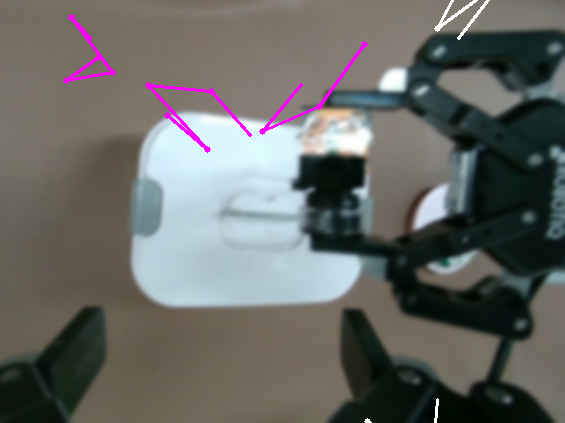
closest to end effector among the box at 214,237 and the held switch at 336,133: held switch
